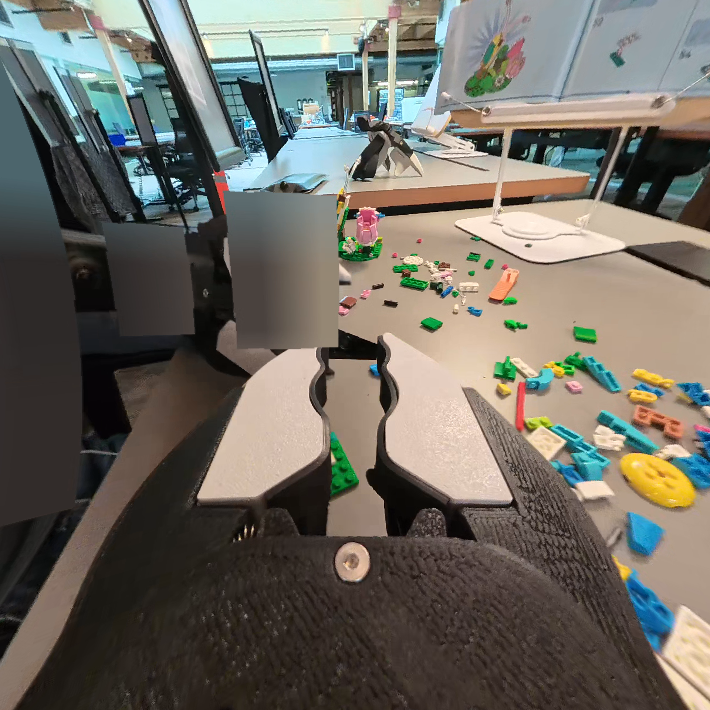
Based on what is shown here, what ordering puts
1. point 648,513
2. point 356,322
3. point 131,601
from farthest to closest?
point 356,322
point 648,513
point 131,601

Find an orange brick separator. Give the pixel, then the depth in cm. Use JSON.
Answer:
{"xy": [504, 284], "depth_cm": 35.5}

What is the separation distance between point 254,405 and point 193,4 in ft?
25.10

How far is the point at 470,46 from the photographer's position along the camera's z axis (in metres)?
0.43

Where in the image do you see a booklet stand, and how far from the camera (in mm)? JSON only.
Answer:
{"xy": [537, 234], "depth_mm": 477}

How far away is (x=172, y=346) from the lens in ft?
1.12

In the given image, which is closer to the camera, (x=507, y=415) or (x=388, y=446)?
(x=388, y=446)

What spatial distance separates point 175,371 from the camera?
267 mm

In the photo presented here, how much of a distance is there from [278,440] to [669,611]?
17.9 centimetres

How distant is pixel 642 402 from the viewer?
0.21 m

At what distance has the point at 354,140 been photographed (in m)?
1.70

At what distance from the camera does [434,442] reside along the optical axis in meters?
0.07

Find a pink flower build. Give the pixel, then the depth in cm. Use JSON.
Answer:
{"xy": [365, 234], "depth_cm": 40.4}

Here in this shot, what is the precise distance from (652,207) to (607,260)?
222.1 cm

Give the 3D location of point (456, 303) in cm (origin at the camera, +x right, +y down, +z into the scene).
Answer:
(11.5, -5.9, 33.8)

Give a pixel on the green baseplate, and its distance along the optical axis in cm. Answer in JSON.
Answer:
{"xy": [342, 472], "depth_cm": 18.2}

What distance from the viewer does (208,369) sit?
0.27m

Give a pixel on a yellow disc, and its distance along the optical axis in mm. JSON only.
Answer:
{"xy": [657, 478], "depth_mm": 165}

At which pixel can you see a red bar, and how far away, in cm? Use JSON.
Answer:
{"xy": [520, 405], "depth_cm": 21.3}

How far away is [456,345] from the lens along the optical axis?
0.28 meters

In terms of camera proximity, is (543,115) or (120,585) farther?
(543,115)

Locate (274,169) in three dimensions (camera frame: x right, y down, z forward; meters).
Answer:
(-0.250, -0.578, 0.927)

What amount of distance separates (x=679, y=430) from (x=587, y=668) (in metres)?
0.23
